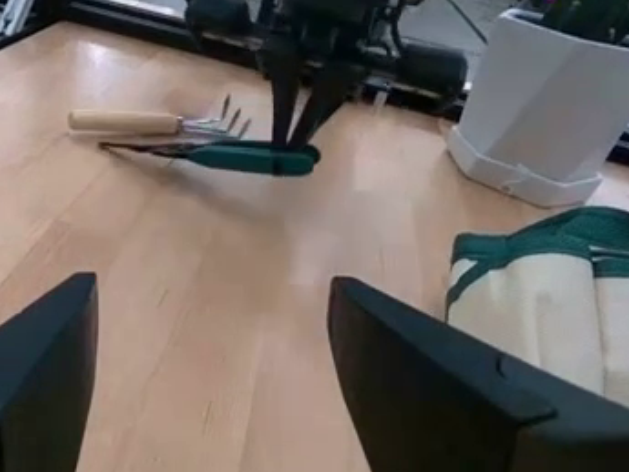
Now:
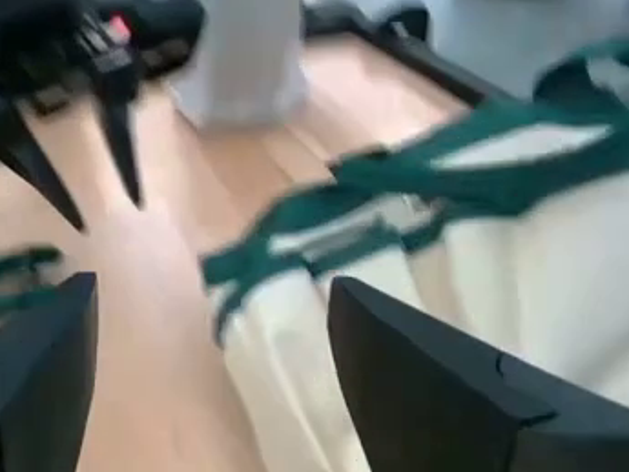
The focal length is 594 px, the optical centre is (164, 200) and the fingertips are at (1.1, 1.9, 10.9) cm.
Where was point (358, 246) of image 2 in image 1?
out of view
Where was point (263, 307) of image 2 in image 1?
[531, 272]
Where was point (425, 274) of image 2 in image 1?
out of view
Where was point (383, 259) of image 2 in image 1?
out of view
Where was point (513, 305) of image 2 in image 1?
out of view
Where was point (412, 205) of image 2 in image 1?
out of view
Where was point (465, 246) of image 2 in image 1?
out of view
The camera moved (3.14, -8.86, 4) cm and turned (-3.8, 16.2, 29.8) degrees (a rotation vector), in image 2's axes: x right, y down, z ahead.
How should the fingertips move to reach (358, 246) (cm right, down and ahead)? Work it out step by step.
Same point in image 1: out of view, so can't triangulate
Estimated depth ≈ 23.0 cm
Right of the camera = (x - centre x) * depth / focal length = (358 - 164) * 23.0 / 594 = 7.5 cm
Down from the camera = (y - centre y) * depth / focal length = (246 - 200) * 23.0 / 594 = 1.8 cm
From the fingertips = (right, down, depth) - fingertips = (7.5, 1.8, 23.0) - (1.1, 1.9, 10.9) = (6.4, -0.1, 12.1) cm
Between the fingers? no
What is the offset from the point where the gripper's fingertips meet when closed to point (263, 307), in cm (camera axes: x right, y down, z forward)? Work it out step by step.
Same point in image 1: (531, 272)
Lens distortion: small
Without the rotation = (531, 272) rotated by (3.8, -16.2, -29.8) degrees = (315, 98)
Disparity in y = 98 - 307 = -209 px
Pixels from centre = 98 - 200 = -102 px
Depth = (focal length * move down - pixels from centre * move ahead) / disparity = (594 * (-8.86) - (-102) * 4) / (-209) = (-5262.84 - (-408)) / (-209) = -4854.84 / (-209) = 23.2 cm
Right of the camera = (x - centre x) * depth / focal length = (263 - 164) * 23.2 / 594 = 3.9 cm
Down from the camera = (y - centre y) * depth / focal length = (307 - 200) * 23.2 / 594 = 4.2 cm
From the fingertips = (right, down, depth) - fingertips = (3.9, 4.2, 23.2) - (1.1, 1.9, 10.9) = (2.8, 2.3, 12.3) cm
Between the fingers? no
